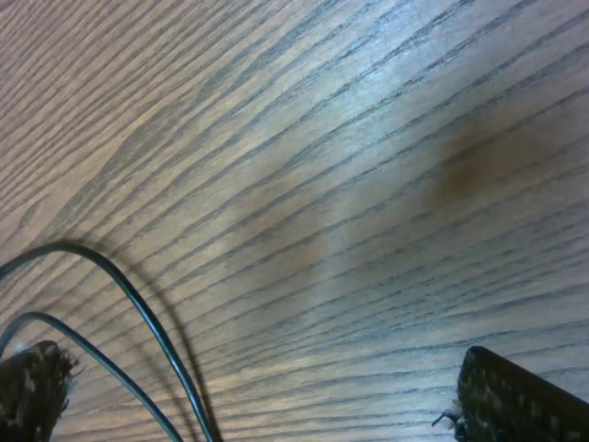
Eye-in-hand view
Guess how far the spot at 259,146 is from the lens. 15.4 centimeters
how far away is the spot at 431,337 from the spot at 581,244 5.7 centimeters
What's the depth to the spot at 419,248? 14.5 centimeters
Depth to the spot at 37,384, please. 7.8 centimeters
